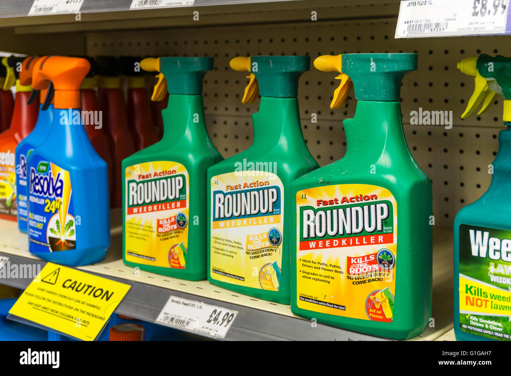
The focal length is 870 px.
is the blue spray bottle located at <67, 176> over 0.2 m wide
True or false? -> false
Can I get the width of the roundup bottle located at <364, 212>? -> 0.135 m
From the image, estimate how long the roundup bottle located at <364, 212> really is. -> 0.273 m
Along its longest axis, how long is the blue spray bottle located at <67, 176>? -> 0.254 m
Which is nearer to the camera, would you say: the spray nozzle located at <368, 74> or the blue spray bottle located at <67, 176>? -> the spray nozzle
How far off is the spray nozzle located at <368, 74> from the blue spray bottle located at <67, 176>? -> 0.397 m
